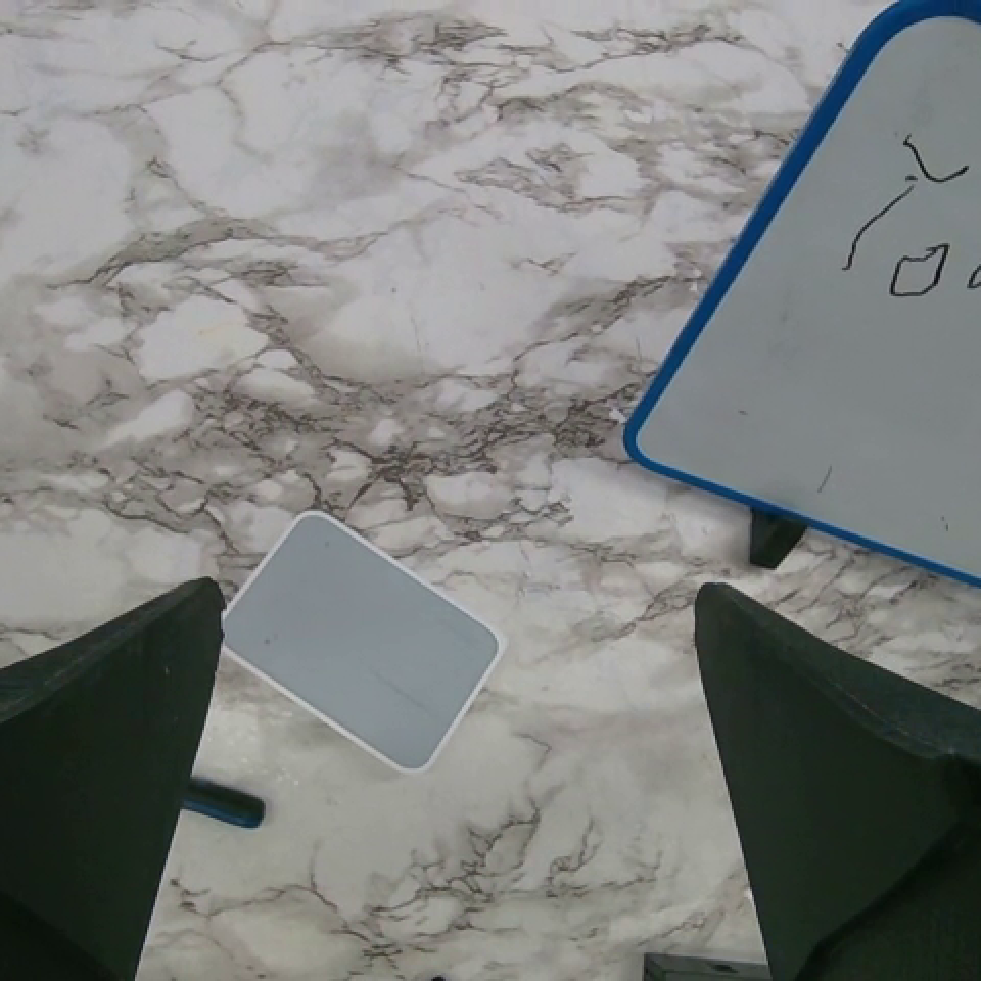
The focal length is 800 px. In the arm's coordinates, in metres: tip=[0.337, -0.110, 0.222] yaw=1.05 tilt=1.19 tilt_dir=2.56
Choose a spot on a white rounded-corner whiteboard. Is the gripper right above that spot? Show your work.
White rounded-corner whiteboard: pixel (366, 644)
Going straight down, the gripper lands at: (411, 687)
Gap right in the image ~ -0.018 m
Gap up in the image ~ 0.016 m
Image right, in the arm's axes = (cos(yaw), sin(yaw)) = (cos(1.05), sin(1.05)) = (0.498, 0.867)
Image up, in the arm's axes = (-sin(yaw), cos(yaw)) = (-0.867, 0.498)
Move = gap right * image right + gap up * image up = -0.018 * (0.498, 0.867) + 0.016 * (-0.867, 0.498) = (-0.023, -0.008) m
Target = tip + move = (0.337, -0.110) + (-0.023, -0.008) = (0.314, -0.118) m
Length of the move = sqrt((-0.023)**2 + (-0.008)**2) = 0.024 m
Lined up (within 0.02 m)? 0.024 >= 0.02, so no
